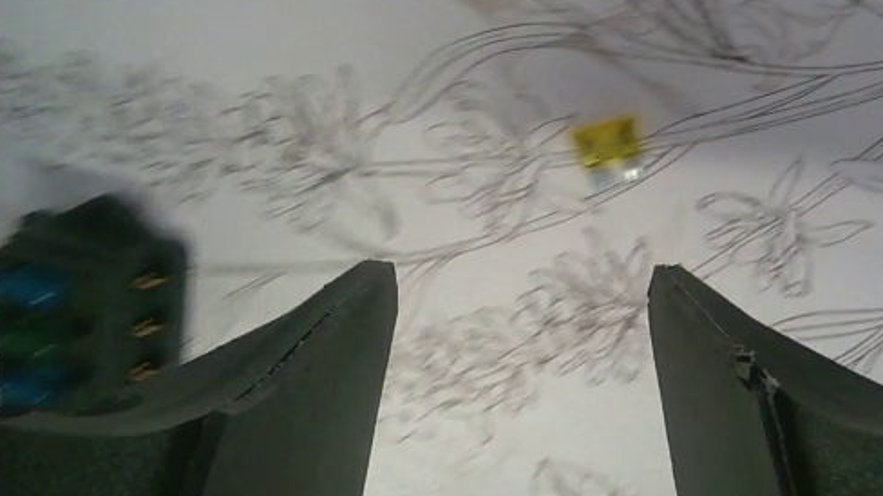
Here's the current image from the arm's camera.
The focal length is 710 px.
Prompt: Please say distance from gripper finger tip until the small yellow blade fuse. Roughly is fine. Don't use digits.
Response: Sixty-three millimetres.

